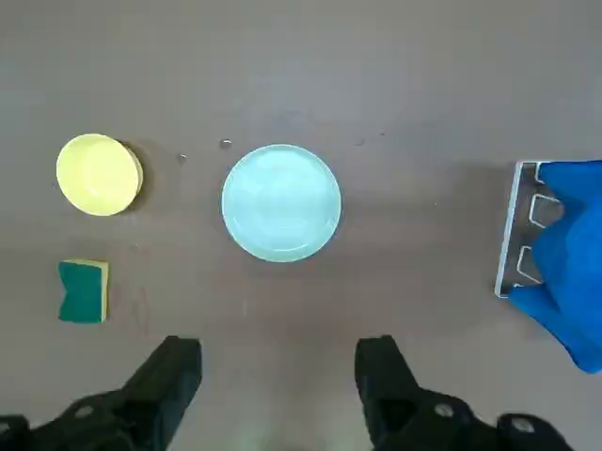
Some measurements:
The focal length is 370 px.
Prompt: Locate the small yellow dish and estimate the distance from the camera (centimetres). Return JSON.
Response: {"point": [100, 175], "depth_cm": 56.3}

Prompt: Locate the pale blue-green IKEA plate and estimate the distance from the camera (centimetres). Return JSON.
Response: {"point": [282, 200], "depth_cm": 57.6}

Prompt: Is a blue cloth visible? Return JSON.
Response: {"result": true}

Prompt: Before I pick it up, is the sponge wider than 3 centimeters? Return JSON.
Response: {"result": true}

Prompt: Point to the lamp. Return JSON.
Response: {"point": null}

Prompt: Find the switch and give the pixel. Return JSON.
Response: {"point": null}

